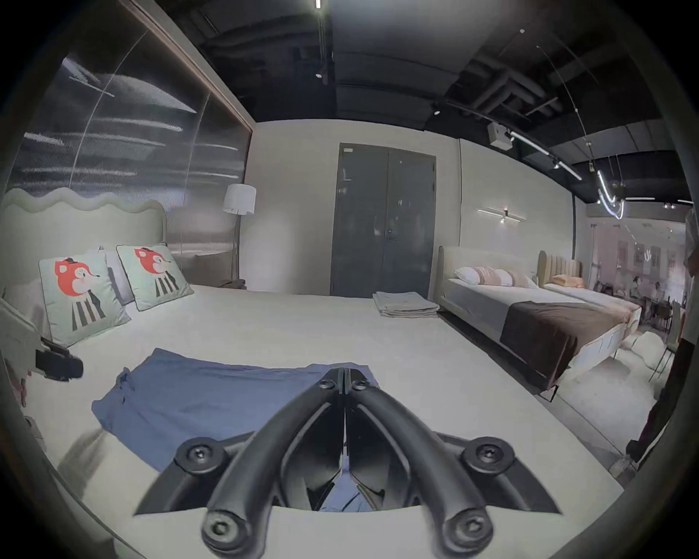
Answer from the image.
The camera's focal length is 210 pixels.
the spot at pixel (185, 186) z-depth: 1.42 metres.
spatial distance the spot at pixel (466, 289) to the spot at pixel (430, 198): 1.44 metres.
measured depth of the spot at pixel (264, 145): 2.50 metres.
